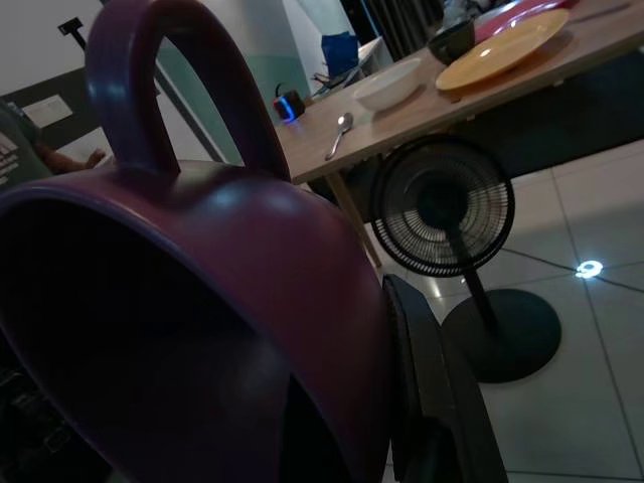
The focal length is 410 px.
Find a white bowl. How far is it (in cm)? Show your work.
Location: (392, 86)
Endpoints: (360, 102), (417, 73)
Apparent size = √((417 − 360)² + (102 − 73)²) = 64 px
True size ≈ 11.8 cm
Distance from the camera = focal length × true size ÷ apparent size = 410 × 11.8 ÷ 64 = 75.6 cm
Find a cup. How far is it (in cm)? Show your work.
Location: (455, 40)
Endpoints: (434, 56), (473, 28)
Apparent size = √((473 − 434)² + (56 − 28)²) = 48 px
True size ≈ 8.8 cm
Distance from the camera = focal length × true size ÷ apparent size = 410 × 8.8 ÷ 48 = 75.2 cm
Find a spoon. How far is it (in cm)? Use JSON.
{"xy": [345, 121], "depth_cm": 81.5}
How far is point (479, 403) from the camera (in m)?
0.068
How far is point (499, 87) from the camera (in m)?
0.598
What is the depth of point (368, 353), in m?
0.069
